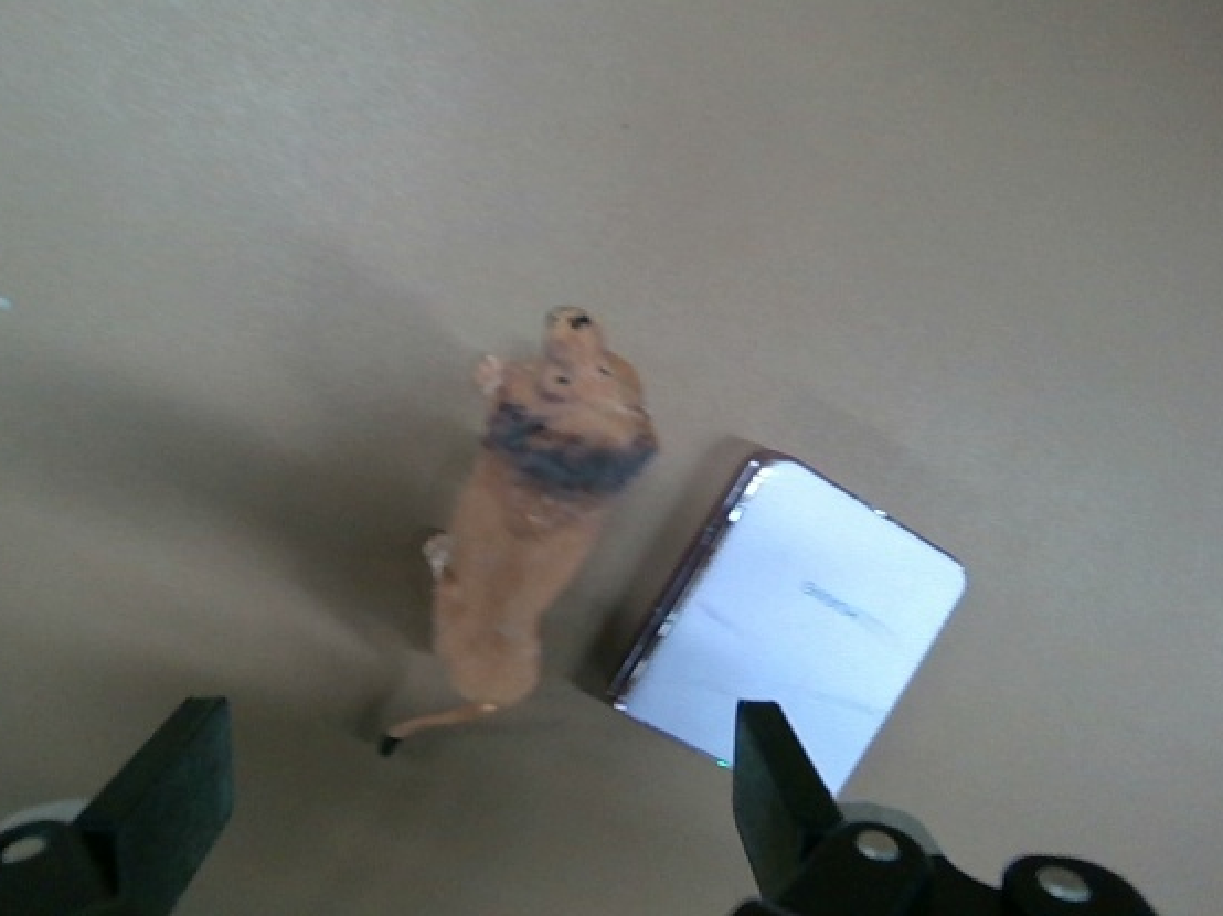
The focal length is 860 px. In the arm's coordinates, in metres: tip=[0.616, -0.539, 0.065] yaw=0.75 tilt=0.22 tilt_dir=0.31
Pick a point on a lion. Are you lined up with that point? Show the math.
Lion: pixel (568, 435)
Going straight down, the gripper lands at: (467, 649)
Gap right in the image ≈ 0.019 m
Gap up in the image ≈ 0.054 m
Image right, in the arm's axes = (cos(yaw), sin(yaw)) = (cos(0.75), sin(0.75)) = (0.732, 0.682)
Image up, in the arm's axes = (-sin(yaw), cos(yaw)) = (-0.682, 0.732)
Move = gap right × image right + gap up × image up = 0.019 × (0.732, 0.682) + 0.054 × (-0.682, 0.732) = (-0.023, 0.052) m
Goal = tip + move = (0.616, -0.539) + (-0.023, 0.052) = (0.593, -0.487) m
Length of the move = √((-0.023)² + 0.052²) = 0.057 m
Lined up (within 0.02 m)? 0.057 ≥ 0.02, so no
